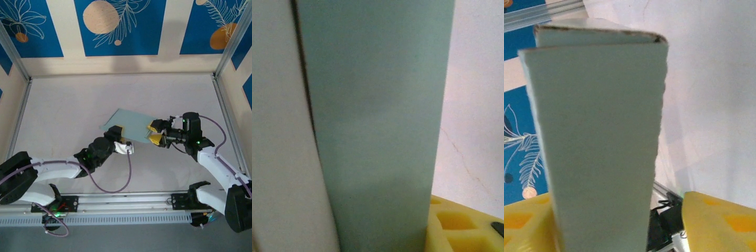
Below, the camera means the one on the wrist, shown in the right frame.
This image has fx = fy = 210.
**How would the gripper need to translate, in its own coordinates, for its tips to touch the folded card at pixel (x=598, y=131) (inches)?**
Measured from the fingertips in the gripper frame, the folded card at pixel (x=598, y=131) lies 0.3 inches left, 1.7 inches up and 0.6 inches back.

